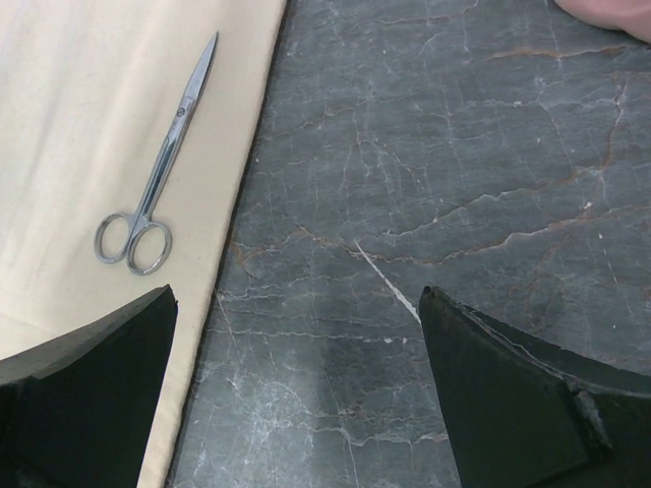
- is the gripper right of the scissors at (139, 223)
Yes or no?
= yes
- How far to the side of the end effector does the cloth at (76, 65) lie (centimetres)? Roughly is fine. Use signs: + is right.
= -16
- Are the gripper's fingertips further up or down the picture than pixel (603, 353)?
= up
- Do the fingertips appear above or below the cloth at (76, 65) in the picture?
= below
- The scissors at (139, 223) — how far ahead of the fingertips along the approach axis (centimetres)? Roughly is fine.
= 9
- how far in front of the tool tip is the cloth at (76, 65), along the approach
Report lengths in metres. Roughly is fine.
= 0.22
